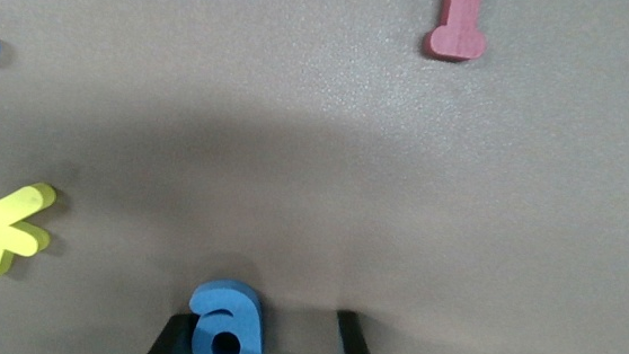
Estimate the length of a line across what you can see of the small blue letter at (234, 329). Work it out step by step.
Physical span ≈ 2.2 cm
Endpoints: (194, 331), (261, 328)
Span in the image = √((261 − 194)² + (331 − 328)²) = 67 px
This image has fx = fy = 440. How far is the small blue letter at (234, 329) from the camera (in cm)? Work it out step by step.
Distance = focal length × physical span / span in the image = 440 × 2.2 / 67 = 14.4 cm
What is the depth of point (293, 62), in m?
0.140
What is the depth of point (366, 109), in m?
0.142
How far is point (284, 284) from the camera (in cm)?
15.1
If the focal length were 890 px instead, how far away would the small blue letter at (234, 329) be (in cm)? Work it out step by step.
Distance = focal length × physical span / span in the image = 890 × 2.2 / 67 = 29.2 cm
